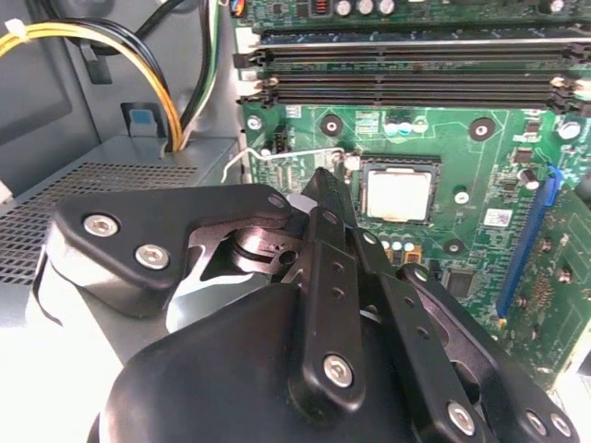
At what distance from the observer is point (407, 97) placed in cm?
17.5

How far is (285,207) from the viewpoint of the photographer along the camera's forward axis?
119mm

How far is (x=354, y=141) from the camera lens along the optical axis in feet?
0.653

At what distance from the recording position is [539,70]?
15.9 cm

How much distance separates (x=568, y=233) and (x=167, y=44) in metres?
0.223

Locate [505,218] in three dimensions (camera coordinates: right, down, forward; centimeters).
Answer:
(11.9, 0.0, 20.5)

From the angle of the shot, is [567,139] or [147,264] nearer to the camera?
[147,264]

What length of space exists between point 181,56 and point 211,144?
0.051 metres

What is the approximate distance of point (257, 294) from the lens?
8.4cm

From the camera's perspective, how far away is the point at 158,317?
0.076 meters

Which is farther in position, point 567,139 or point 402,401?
point 567,139

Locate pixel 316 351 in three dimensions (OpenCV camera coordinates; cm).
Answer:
(0.4, 2.4, 6.7)

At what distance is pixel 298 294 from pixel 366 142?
0.130 metres

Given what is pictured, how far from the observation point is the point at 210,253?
104mm

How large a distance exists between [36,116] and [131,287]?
0.608 feet

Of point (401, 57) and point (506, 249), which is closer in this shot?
point (401, 57)

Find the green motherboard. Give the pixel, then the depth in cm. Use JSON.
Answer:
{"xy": [462, 161], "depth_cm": 19.2}

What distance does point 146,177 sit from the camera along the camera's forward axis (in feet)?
0.615
